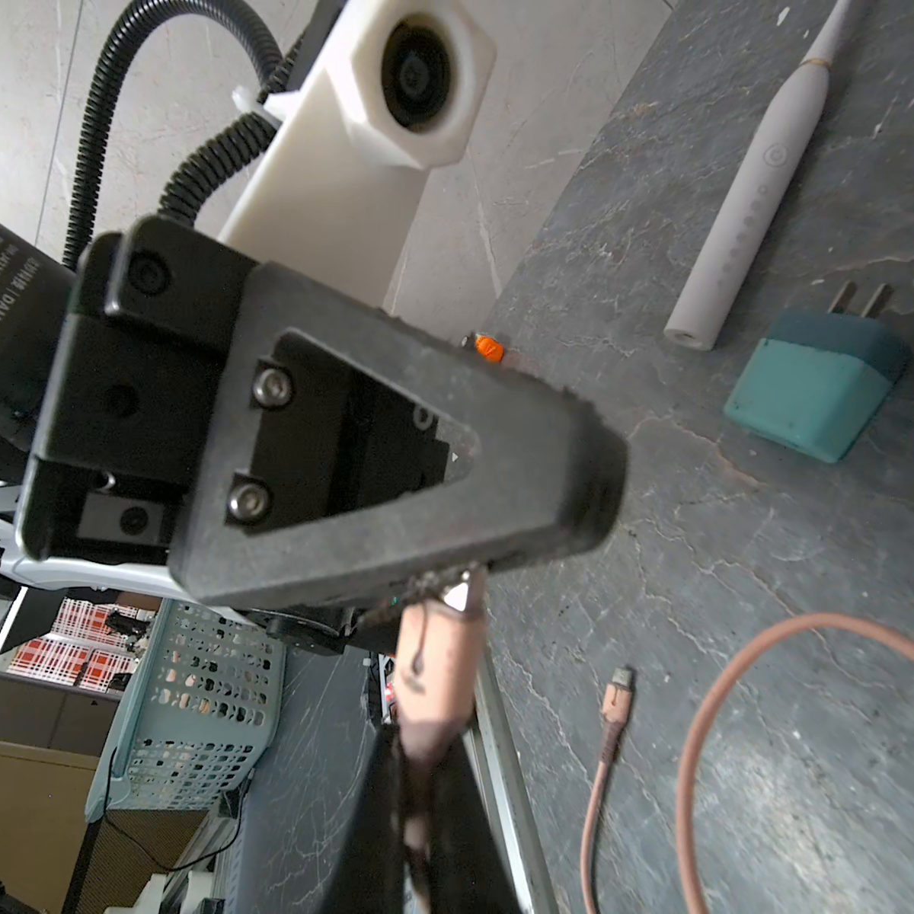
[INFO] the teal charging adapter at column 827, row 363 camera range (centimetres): 18.1
